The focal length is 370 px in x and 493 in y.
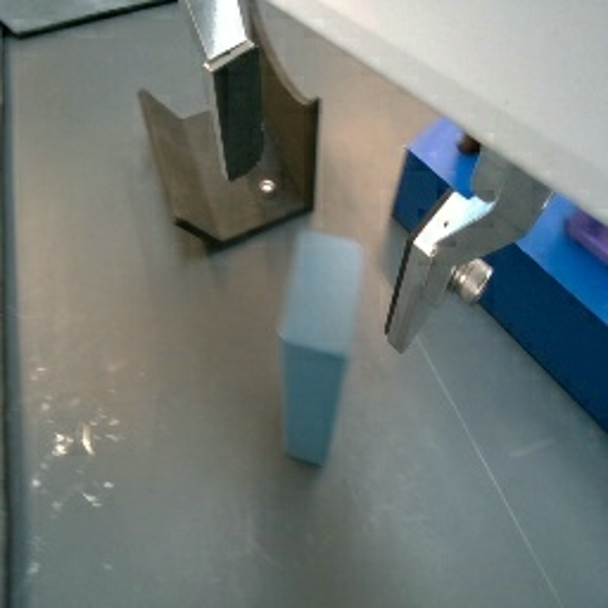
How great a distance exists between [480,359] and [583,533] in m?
0.09

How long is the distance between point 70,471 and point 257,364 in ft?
0.38

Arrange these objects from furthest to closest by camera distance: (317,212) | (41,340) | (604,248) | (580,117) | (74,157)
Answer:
(74,157)
(317,212)
(41,340)
(604,248)
(580,117)

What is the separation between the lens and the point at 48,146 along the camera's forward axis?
32.6 cm

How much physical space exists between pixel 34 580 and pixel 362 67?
1.329ft

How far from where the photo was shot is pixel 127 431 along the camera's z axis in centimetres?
21.8

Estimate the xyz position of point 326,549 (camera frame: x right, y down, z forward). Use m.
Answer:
(0.015, 0.097, 0.194)

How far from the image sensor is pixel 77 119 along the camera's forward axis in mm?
341

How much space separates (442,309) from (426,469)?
8.7 centimetres

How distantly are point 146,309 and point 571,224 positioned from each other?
0.896 ft

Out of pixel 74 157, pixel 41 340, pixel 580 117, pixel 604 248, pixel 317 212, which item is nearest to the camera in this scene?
pixel 580 117

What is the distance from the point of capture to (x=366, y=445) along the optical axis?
0.22 meters

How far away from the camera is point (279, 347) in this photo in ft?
0.80

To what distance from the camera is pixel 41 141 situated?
0.33 meters

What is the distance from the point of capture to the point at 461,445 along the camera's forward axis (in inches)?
8.58

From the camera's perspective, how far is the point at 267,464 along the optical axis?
21.2 cm

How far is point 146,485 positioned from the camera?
0.675ft

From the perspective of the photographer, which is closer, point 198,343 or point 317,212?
point 198,343

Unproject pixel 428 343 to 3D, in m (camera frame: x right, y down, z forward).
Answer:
(0.088, 0.020, 0.247)

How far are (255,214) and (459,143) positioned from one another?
0.495ft

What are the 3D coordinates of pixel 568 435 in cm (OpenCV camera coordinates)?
(16.4, 6.0, 22.1)
